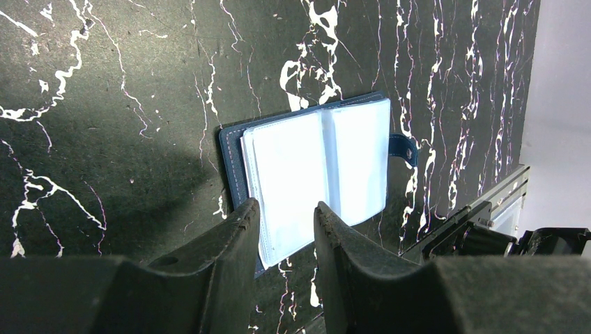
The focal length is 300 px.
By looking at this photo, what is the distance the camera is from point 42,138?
12.7cm

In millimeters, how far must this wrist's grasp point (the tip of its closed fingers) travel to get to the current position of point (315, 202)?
76

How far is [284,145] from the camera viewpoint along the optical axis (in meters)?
0.196

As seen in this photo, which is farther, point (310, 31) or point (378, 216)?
point (378, 216)

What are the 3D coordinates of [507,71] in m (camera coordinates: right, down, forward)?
(0.327, -0.149, 0.447)

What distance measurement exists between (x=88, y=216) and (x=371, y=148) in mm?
189

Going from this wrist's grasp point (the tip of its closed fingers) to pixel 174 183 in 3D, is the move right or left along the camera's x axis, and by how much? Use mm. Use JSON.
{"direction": "left", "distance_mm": 61}

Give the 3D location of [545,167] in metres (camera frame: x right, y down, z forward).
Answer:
(0.491, -0.005, 0.572)

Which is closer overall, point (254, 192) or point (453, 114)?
point (254, 192)

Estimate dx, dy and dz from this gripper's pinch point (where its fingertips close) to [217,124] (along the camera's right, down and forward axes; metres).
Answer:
(-0.040, -0.044, 0.026)

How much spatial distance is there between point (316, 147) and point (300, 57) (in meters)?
0.062

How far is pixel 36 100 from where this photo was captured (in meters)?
0.124

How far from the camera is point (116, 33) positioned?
13.7 cm

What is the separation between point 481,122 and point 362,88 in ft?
0.898

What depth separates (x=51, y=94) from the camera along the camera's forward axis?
0.126 meters

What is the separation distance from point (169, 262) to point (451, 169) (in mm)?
392

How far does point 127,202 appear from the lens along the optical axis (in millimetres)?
152

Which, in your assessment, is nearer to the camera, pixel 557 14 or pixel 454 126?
pixel 454 126

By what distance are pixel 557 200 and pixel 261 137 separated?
26.16 inches

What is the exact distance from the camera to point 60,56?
0.413 ft

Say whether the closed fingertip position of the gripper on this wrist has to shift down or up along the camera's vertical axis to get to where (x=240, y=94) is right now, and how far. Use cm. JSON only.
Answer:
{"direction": "up", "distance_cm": 6.3}

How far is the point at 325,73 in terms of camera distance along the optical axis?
22.1 centimetres

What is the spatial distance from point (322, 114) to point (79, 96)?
0.143 m

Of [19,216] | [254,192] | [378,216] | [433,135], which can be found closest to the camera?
[19,216]

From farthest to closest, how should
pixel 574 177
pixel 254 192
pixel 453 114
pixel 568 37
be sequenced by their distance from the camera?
1. pixel 574 177
2. pixel 568 37
3. pixel 453 114
4. pixel 254 192

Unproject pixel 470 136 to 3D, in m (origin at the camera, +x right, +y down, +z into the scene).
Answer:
(0.245, -0.045, 0.405)

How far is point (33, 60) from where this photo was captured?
12.1 cm
